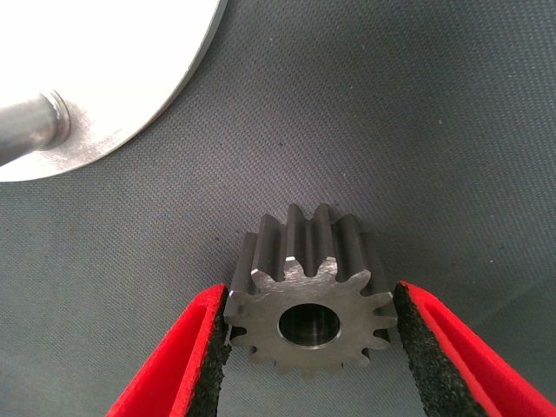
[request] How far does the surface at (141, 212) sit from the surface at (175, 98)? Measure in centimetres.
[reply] 3.6 centimeters
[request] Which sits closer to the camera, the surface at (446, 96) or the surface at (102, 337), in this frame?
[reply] The surface at (446, 96)
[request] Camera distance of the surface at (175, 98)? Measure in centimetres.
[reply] 8.2 centimeters
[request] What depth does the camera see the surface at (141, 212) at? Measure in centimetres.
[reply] 9.9 centimeters
